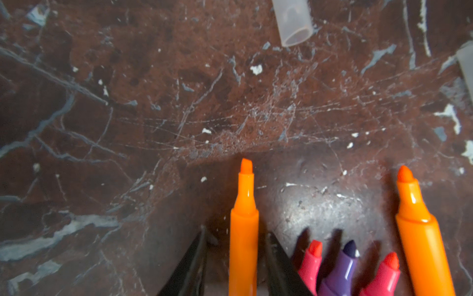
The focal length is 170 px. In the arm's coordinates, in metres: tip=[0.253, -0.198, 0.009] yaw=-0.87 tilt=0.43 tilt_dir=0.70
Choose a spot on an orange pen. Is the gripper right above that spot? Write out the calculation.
Orange pen: at (245, 214)
Spot straight below the gripper: (235, 241)
Error right in the image ≈ 0.005 m
Error up in the image ≈ 0.020 m
Image right, in the arm's axes = (cos(yaw), sin(yaw)) = (cos(-0.87), sin(-0.87)) = (0.645, -0.764)
Image up, in the arm's axes = (-sin(yaw), cos(yaw)) = (0.764, 0.645)
Move = error right × image right + error up × image up = 0.005 × (0.645, -0.764) + 0.020 × (0.764, 0.645) = (0.019, 0.009) m
New position = tip + move = (0.253, -0.198) + (0.019, 0.009) = (0.272, -0.189) m
Length of the move = √(0.019² + 0.009²) = 0.021 m
Lined up (within 0.02 m)? 0.021 ≥ 0.02, so no
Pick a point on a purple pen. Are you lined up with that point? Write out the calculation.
Purple pen: at (335, 285)
Spot straight below the gripper: (235, 241)
Error right in the image ≈ 0.053 m
Error up in the image ≈ -0.019 m
Image right, in the arm's axes = (cos(yaw), sin(yaw)) = (cos(-0.87), sin(-0.87)) = (0.645, -0.764)
Image up, in the arm's axes = (-sin(yaw), cos(yaw)) = (0.764, 0.645)
Move = error right × image right + error up × image up = 0.053 × (0.645, -0.764) + (-0.019) × (0.764, 0.645) = (0.020, -0.053) m
New position = tip + move = (0.253, -0.198) + (0.020, -0.053) = (0.273, -0.251) m
Length of the move = √(0.020² + (-0.053)²) = 0.057 m
Lined up (within 0.02 m)? 0.057 ≥ 0.02, so no
